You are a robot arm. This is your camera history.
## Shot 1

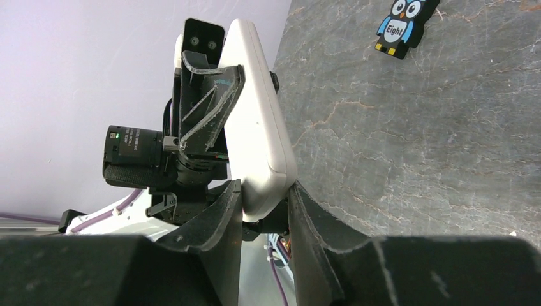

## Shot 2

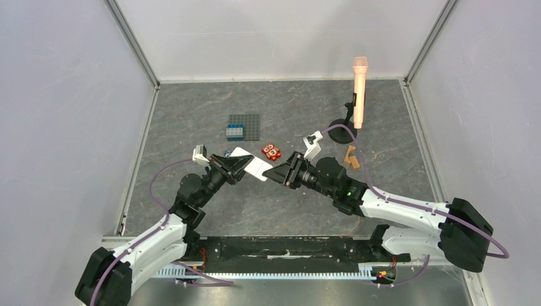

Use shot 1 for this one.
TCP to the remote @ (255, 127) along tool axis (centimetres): 2
